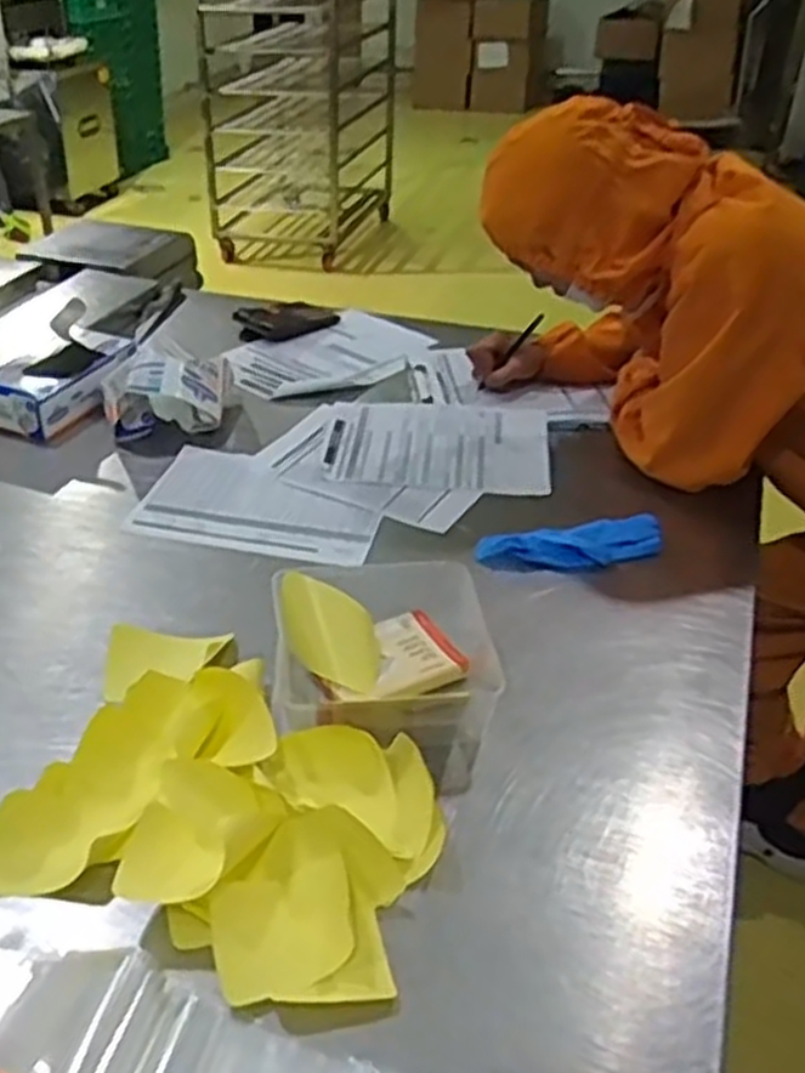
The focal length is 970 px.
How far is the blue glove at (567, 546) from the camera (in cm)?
106.7
